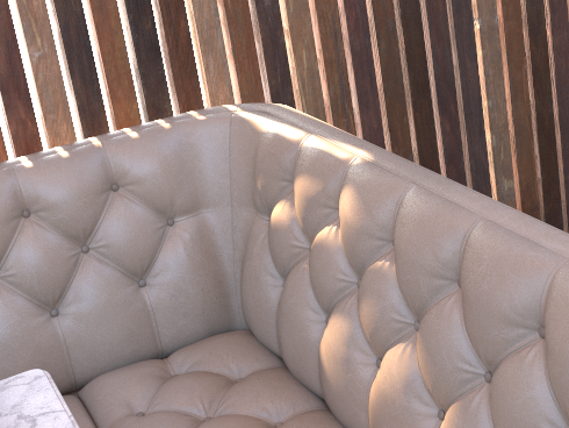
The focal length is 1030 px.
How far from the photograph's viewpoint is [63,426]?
1.84 metres

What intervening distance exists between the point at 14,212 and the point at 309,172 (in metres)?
0.78

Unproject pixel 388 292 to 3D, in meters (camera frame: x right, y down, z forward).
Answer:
(0.21, 0.16, 2.12)

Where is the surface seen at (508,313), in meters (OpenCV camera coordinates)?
(0.38, 0.17, 1.77)

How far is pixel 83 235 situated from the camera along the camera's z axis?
2.70 meters

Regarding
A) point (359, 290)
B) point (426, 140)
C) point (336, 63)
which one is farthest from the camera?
point (426, 140)

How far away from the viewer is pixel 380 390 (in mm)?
2140

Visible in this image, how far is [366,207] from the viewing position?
2194 millimetres

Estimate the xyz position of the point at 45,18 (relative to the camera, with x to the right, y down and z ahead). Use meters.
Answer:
(-0.64, -0.53, 2.74)

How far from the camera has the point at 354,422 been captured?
2299mm

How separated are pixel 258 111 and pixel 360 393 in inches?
35.2

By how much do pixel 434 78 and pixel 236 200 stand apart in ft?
2.94

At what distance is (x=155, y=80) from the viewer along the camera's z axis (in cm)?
292

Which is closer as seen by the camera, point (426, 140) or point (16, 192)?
point (16, 192)

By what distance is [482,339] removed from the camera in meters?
1.83

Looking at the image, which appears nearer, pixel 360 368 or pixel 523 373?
pixel 523 373

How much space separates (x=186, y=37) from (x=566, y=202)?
5.19 feet

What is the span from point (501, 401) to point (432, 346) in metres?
0.21

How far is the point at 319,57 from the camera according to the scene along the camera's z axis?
3147 millimetres

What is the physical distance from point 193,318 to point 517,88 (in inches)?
55.8

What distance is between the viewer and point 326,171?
238 centimetres

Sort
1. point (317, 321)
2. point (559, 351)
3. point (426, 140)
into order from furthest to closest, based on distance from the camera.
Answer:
point (426, 140)
point (317, 321)
point (559, 351)

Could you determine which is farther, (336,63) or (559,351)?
(336,63)
